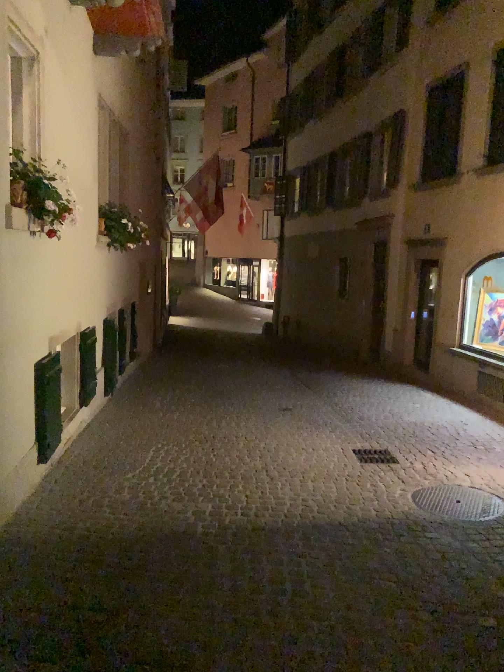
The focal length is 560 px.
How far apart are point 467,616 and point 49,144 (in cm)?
418

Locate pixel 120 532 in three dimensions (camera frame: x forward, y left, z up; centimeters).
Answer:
(360, 84, -132)

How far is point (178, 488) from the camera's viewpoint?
4.43 m

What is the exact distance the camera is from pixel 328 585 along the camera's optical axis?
307 cm

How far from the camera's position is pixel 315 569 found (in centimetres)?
324

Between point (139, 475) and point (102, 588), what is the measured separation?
1720 millimetres

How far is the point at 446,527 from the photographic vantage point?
12.9ft

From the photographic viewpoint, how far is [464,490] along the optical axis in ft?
15.2

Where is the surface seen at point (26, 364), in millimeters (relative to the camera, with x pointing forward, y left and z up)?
(4016, 1615, -261)

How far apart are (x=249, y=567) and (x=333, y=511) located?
42.1 inches

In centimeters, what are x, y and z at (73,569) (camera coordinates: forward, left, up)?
(311, 99, -134)

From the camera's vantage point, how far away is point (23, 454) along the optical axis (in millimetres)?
3932

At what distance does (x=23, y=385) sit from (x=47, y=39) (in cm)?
270

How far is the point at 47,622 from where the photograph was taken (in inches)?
104

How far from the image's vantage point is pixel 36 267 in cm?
407

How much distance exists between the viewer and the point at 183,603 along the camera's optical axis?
2836 mm
